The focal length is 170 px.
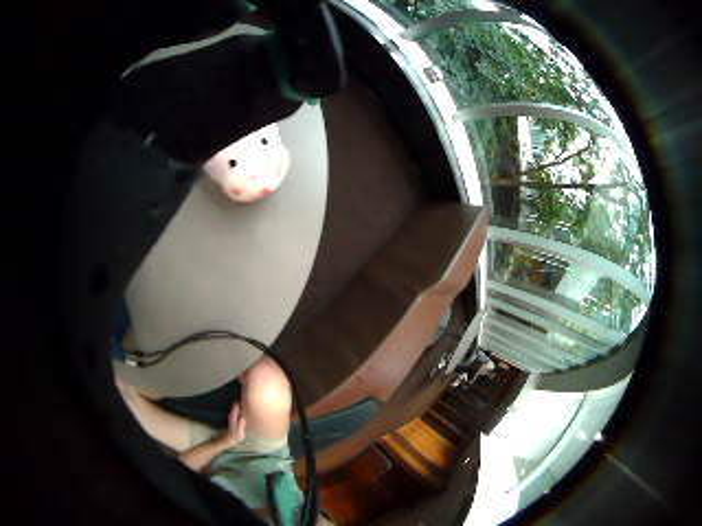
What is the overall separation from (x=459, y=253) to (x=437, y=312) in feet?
1.24

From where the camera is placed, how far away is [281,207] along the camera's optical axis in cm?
26.5

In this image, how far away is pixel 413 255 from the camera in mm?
872

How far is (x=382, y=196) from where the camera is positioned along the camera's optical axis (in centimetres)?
100.9

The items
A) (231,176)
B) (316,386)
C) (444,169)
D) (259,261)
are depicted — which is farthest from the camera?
(444,169)

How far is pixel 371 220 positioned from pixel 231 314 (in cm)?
88.1

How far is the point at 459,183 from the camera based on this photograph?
93.1cm

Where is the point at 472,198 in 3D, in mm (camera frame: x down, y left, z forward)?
(-453, -954, 1139)

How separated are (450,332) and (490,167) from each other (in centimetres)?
260.8

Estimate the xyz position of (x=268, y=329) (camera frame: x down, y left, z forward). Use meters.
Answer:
(0.158, 0.181, 0.298)

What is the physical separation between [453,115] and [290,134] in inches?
46.64

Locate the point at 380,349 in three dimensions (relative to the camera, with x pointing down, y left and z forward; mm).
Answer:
(405, -102, 632)

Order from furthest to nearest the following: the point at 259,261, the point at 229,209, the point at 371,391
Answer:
1. the point at 371,391
2. the point at 259,261
3. the point at 229,209

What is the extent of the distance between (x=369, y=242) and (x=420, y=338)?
2.149 ft

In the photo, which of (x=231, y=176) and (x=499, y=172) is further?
(x=499, y=172)

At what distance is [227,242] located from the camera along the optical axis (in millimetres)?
226

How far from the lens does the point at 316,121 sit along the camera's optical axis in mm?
252

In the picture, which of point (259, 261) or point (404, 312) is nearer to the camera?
point (259, 261)

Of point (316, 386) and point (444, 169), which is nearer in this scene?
point (316, 386)

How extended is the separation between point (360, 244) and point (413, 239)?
1.043 feet

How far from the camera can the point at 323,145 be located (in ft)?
0.90

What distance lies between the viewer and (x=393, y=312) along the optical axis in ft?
2.26

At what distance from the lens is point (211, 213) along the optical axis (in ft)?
0.66
